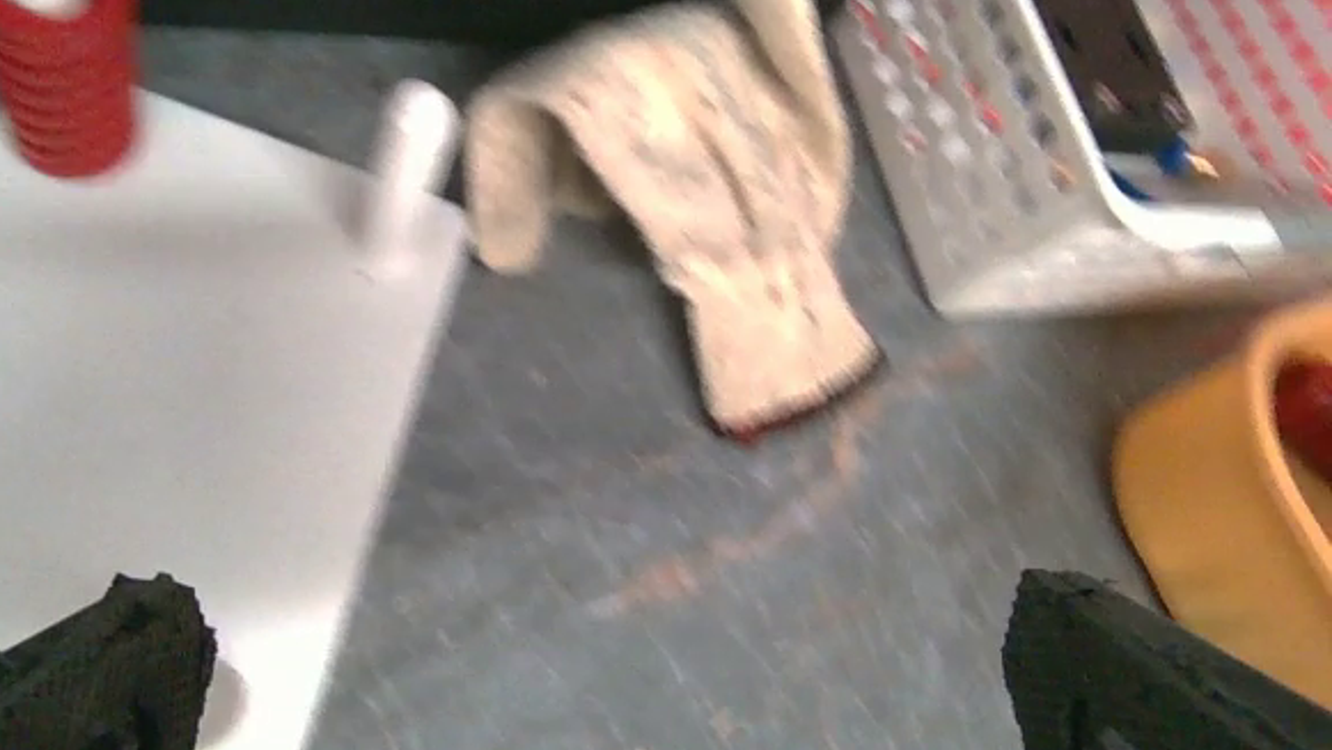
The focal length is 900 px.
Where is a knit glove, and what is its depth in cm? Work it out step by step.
Pixel: (693, 111)
Edge pixels: (594, 28), (792, 416)
Size in the image = √((792 − 594)² + (416 − 28)²) = 436 px
Real size ≈ 12.3 cm
Depth = focal length × real size ÷ size in the image = 900 × 12.3 ÷ 436 = 25.4 cm
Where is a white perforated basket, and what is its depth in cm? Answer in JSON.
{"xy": [1019, 223], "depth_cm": 27.1}
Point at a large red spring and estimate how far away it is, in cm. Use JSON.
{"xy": [60, 74], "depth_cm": 18.7}
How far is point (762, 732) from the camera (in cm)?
23.3
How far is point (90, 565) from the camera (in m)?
0.188
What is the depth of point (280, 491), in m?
0.206
